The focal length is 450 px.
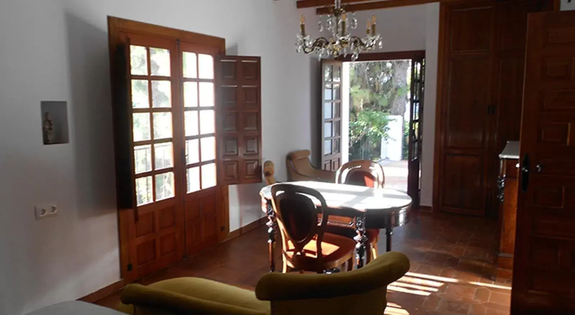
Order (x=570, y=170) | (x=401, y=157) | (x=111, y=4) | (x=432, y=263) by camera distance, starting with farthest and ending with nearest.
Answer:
(x=401, y=157)
(x=432, y=263)
(x=111, y=4)
(x=570, y=170)

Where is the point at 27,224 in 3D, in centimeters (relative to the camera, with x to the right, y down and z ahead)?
(-177, 45, 304)

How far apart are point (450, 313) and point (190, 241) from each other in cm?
255

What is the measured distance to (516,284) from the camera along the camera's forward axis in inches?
122

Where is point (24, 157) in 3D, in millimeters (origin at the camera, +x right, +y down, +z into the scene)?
(-1771, 1, 3004)

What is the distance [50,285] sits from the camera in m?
3.21

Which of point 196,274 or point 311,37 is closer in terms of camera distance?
point 196,274

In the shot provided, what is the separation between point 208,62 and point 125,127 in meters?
1.47

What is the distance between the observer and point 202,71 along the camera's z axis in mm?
4652

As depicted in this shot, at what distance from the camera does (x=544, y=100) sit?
2.91 m

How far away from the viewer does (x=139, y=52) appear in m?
3.74

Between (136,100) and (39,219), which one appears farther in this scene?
(136,100)

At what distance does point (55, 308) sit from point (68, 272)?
147cm

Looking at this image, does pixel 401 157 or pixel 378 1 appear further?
pixel 401 157

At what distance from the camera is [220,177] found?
4.92m

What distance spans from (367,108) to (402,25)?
526 centimetres

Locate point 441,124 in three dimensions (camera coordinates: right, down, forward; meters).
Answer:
(2.12, -0.45, 6.14)

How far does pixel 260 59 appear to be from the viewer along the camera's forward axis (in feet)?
16.1

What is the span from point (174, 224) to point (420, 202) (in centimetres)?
365

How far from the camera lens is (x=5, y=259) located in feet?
9.53

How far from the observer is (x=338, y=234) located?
13.1ft

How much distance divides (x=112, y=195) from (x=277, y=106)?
278cm

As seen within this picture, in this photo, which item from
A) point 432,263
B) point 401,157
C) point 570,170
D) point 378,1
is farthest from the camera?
point 401,157
